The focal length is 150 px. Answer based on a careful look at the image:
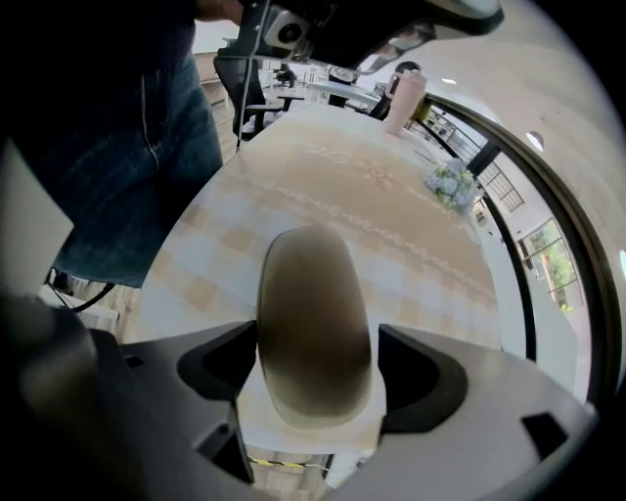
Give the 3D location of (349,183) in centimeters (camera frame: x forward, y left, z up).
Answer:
(23.5, -5.5, 11.9)

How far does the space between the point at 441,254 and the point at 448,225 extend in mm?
99

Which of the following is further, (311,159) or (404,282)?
(311,159)

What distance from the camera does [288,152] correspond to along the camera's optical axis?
249 millimetres

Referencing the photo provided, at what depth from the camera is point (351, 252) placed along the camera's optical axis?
0.576 feet

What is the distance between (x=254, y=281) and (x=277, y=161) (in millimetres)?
209

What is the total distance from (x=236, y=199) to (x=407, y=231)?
260mm

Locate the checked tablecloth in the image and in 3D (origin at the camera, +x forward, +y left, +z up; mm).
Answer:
(422, 283), at (175, -144, -42)

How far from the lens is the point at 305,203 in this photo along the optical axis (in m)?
0.20

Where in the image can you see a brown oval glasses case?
(313, 322)

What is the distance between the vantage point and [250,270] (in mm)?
145

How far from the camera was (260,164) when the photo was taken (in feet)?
0.72

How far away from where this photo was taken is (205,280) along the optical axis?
13.0cm

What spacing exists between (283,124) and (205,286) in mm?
417

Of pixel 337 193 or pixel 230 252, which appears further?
pixel 337 193

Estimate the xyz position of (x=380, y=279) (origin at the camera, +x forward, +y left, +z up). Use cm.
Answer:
(16.7, -7.6, -3.2)

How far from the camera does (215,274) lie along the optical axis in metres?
0.14

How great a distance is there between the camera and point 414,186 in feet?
0.92

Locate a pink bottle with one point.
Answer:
[401, 99]

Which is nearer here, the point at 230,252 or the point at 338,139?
the point at 230,252
